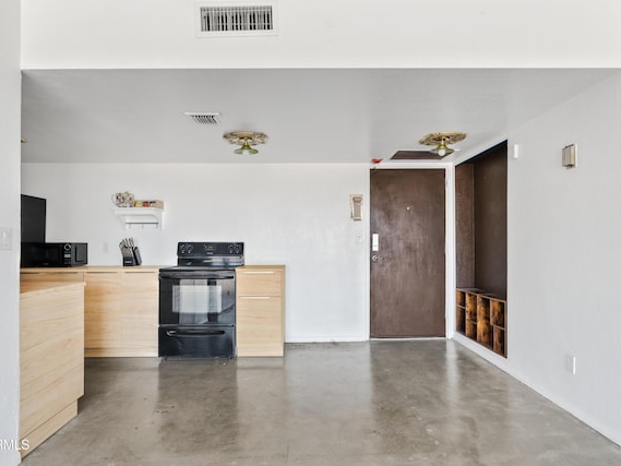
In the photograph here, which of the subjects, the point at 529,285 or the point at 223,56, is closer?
the point at 223,56

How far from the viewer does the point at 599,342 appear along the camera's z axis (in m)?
2.24

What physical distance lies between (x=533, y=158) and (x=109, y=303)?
13.0ft

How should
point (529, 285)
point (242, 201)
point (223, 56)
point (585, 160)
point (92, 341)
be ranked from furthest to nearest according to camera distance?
1. point (242, 201)
2. point (92, 341)
3. point (529, 285)
4. point (585, 160)
5. point (223, 56)

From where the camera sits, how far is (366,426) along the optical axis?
7.54ft

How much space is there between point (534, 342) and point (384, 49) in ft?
7.92

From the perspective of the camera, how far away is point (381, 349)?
13.0ft

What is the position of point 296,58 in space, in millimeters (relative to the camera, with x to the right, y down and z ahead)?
(-76, -919, 1947)

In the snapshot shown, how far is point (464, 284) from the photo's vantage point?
4390 millimetres

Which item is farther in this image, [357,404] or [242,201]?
[242,201]

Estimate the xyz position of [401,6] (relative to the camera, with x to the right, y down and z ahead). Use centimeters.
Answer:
(47, -119, 195)

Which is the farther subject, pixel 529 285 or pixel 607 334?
pixel 529 285

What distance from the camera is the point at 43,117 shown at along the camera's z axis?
271 centimetres

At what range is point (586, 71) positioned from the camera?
2070mm

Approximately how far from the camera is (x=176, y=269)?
3623 mm

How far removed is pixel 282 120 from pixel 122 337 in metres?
2.62

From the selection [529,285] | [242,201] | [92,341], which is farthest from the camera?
[242,201]

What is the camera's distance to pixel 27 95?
229 centimetres

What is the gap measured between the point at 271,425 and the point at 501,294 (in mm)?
2619

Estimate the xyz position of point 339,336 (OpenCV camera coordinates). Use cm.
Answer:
(34, 120, 429)

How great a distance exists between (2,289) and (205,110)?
5.29 feet

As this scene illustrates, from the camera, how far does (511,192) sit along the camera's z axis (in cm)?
321

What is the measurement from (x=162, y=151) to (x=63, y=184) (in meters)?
1.49
